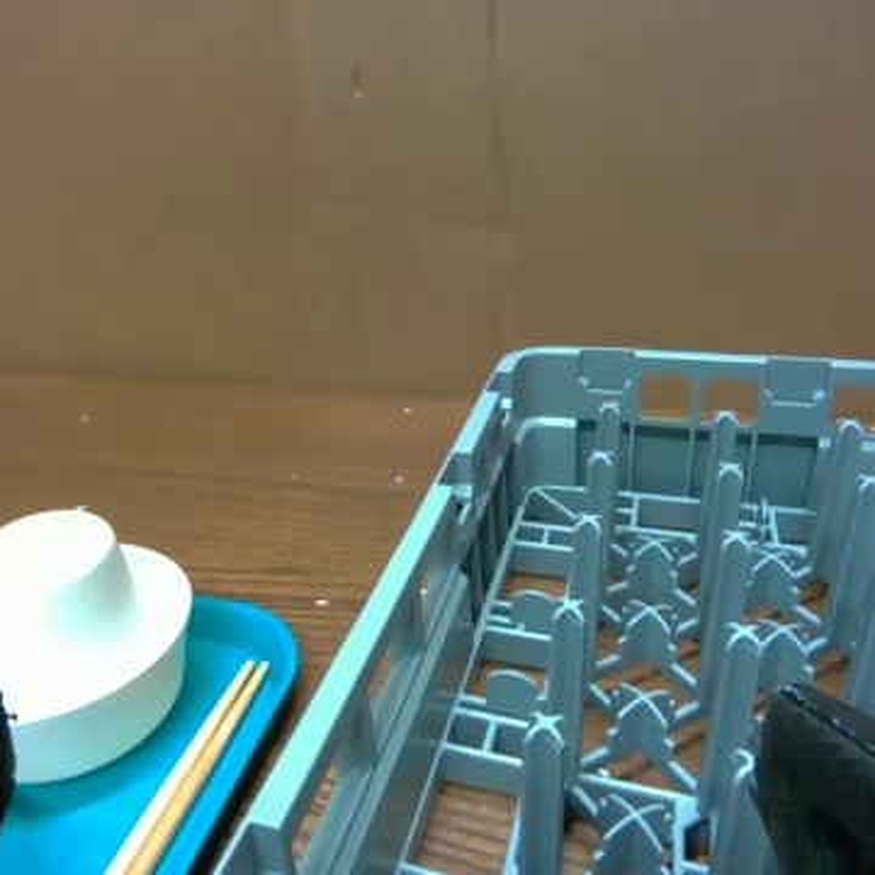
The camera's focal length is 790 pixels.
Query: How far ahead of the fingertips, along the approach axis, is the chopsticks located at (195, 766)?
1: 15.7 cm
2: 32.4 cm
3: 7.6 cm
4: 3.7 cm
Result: 1
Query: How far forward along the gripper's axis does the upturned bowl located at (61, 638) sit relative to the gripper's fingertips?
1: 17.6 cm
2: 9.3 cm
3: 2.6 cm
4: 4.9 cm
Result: 1
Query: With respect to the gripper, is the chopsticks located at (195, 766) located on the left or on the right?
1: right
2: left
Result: 2
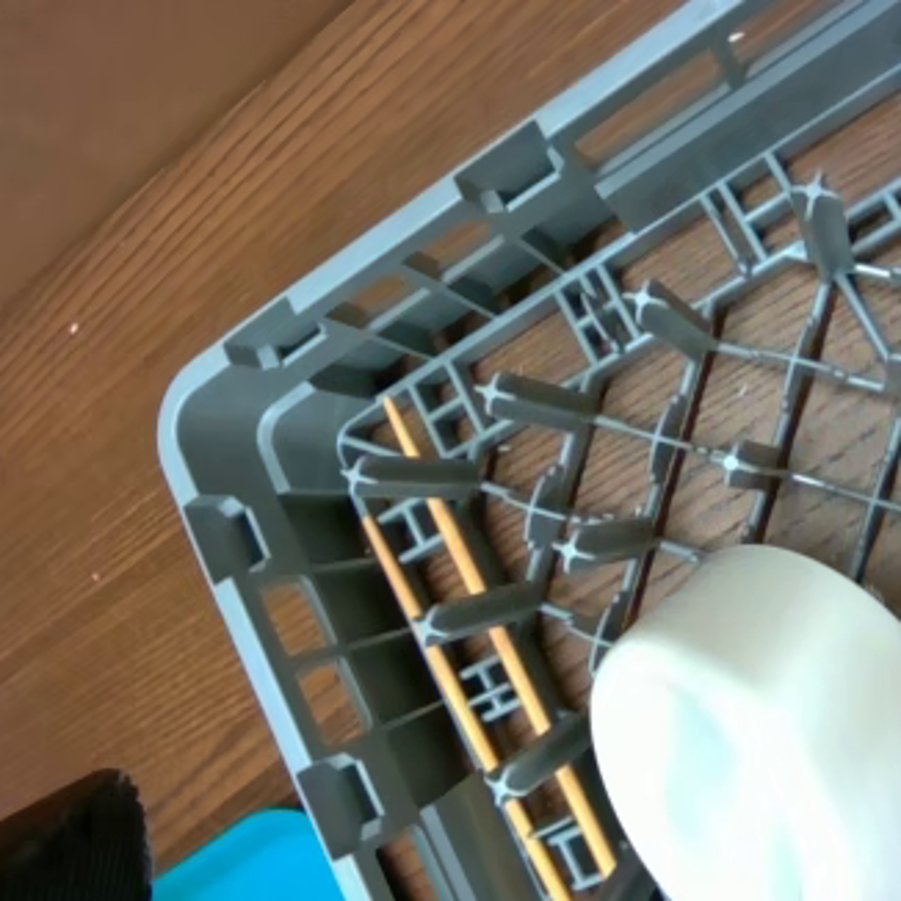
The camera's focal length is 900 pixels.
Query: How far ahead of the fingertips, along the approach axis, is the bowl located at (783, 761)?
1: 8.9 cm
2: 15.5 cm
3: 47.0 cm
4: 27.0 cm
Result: 1
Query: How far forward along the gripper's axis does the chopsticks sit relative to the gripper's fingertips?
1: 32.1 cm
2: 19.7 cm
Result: 2
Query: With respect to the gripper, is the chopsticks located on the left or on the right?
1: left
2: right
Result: 1
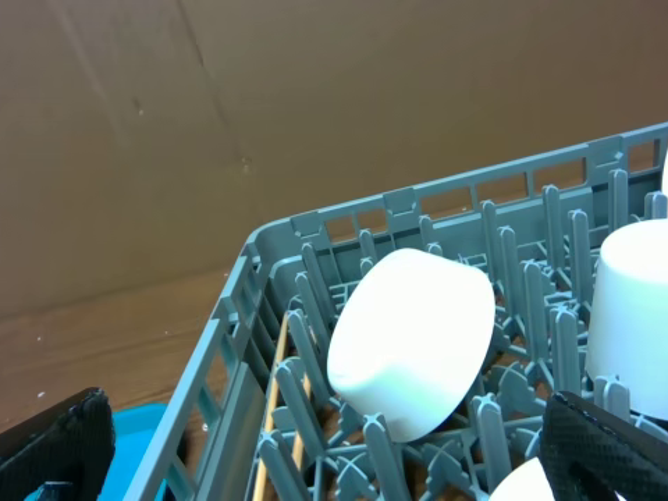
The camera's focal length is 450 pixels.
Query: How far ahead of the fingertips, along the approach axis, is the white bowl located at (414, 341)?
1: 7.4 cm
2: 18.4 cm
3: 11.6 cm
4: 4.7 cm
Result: 3
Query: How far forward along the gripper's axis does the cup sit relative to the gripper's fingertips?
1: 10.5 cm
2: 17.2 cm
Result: 1
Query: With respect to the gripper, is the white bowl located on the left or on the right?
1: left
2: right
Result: 2
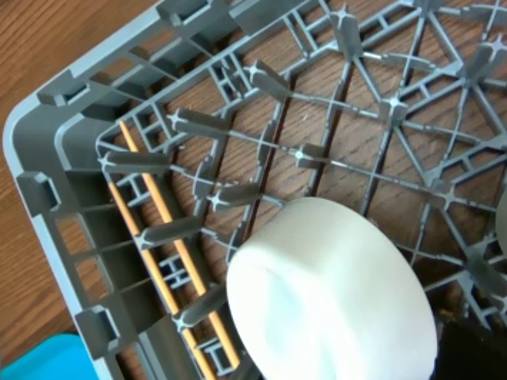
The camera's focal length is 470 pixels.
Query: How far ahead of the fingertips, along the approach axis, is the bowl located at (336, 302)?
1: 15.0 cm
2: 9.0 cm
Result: 2
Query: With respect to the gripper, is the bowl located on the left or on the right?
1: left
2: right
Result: 2
